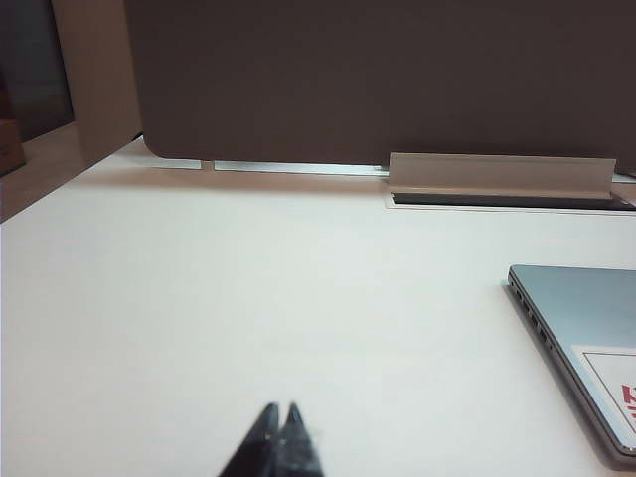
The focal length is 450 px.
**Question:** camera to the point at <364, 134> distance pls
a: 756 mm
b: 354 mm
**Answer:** a

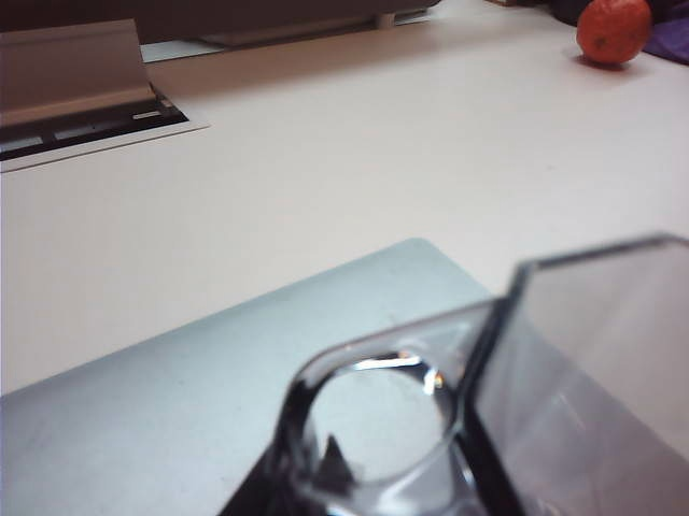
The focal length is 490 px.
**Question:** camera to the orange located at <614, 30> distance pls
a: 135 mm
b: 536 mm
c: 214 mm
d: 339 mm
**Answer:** b

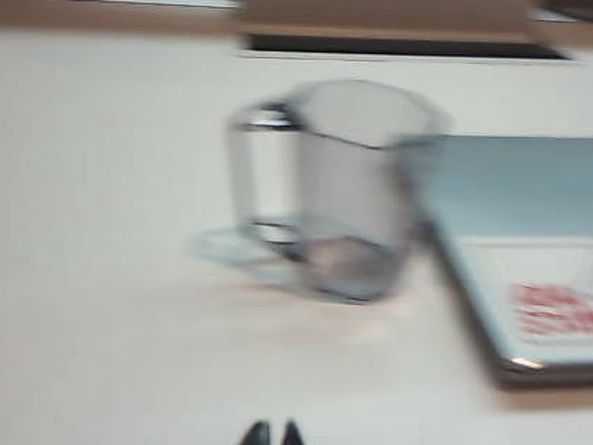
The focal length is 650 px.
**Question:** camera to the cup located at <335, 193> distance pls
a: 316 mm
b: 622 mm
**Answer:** a

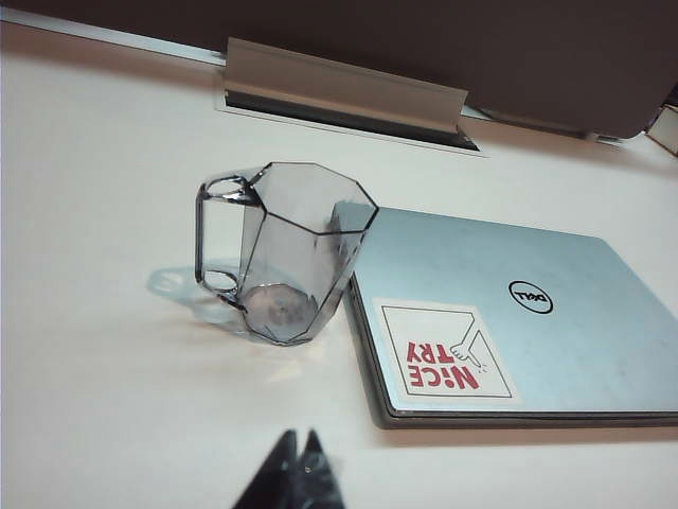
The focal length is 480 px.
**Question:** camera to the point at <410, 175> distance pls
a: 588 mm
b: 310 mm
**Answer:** a

